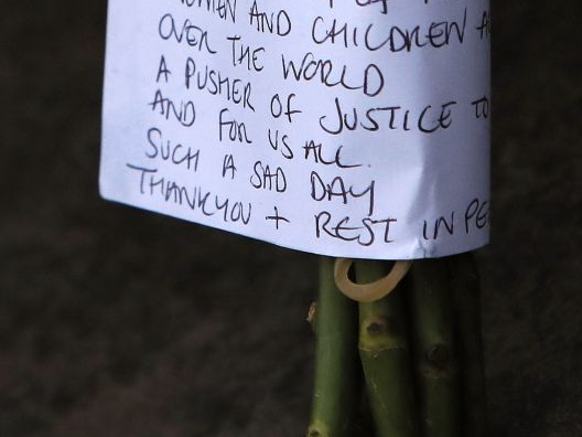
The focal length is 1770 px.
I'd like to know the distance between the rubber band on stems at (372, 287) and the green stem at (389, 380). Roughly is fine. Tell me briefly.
Roughly 2 cm.
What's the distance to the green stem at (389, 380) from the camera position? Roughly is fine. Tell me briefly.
The camera is 36 cm from the green stem at (389, 380).
